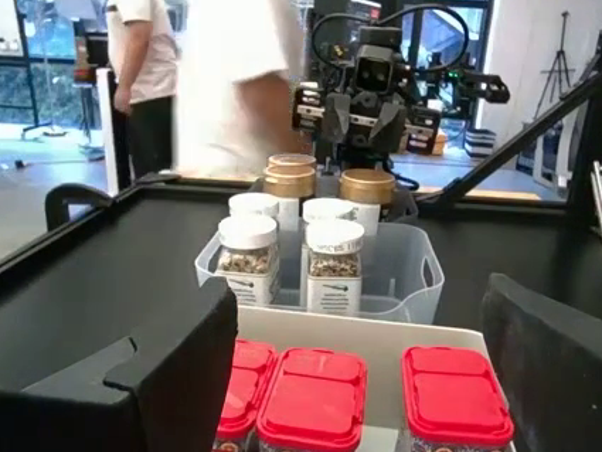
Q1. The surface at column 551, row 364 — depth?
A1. About 3.0 in from the camera.

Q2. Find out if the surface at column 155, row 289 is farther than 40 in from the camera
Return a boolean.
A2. false

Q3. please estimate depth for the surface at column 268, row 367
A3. Looks like 9.9 in.

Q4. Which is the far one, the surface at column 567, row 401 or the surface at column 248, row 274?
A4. The surface at column 248, row 274 lies farther out.

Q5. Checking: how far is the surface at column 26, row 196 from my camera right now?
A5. Close to 110.9 in.

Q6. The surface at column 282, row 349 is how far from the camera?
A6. Depth: 12.3 in.

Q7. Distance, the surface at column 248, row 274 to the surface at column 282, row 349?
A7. Roughly 2.7 in in a straight line.

